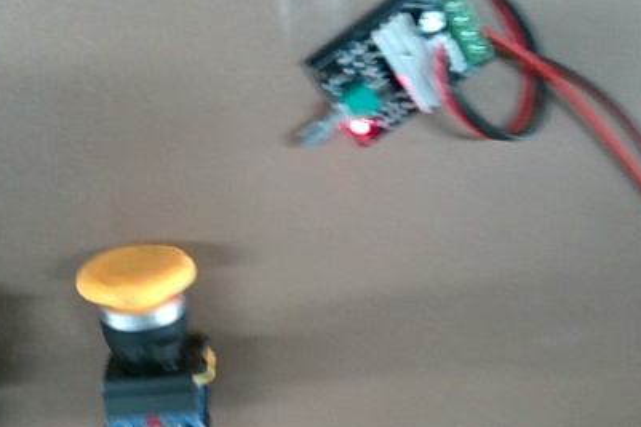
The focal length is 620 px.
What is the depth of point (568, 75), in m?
0.205
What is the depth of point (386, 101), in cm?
20.0
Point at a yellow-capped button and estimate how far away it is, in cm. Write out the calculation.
Location: (135, 277)
Edge pixels: (77, 279), (194, 279)
Size in the image = 194 - 77 = 117 px
Real size ~ 3.8 cm
Depth = focal length * real size / size in the image = 620 * 3.8 / 117 = 20.1 cm
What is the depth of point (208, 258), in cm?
22.5
